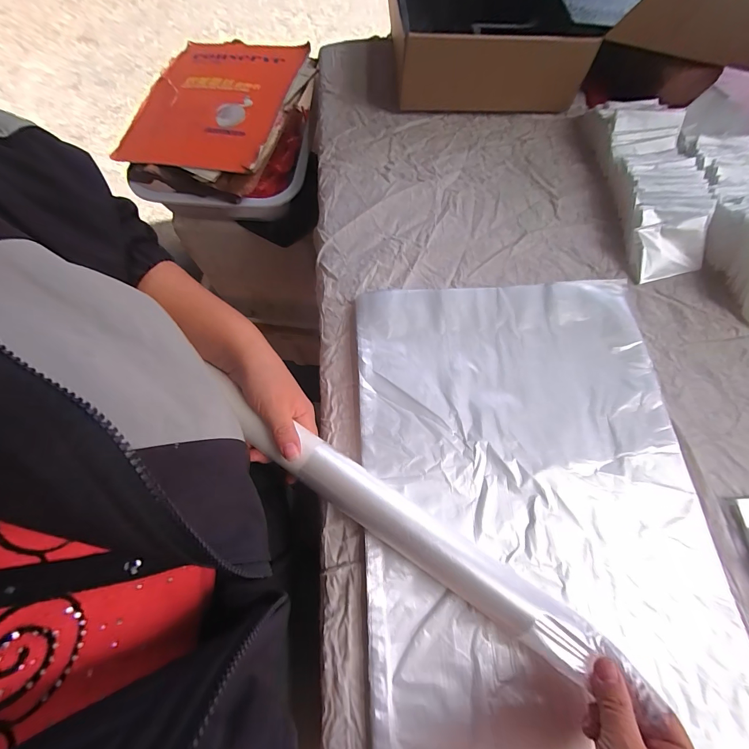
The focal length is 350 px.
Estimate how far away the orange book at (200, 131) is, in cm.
58.3
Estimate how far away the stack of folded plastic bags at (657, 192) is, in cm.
44.7
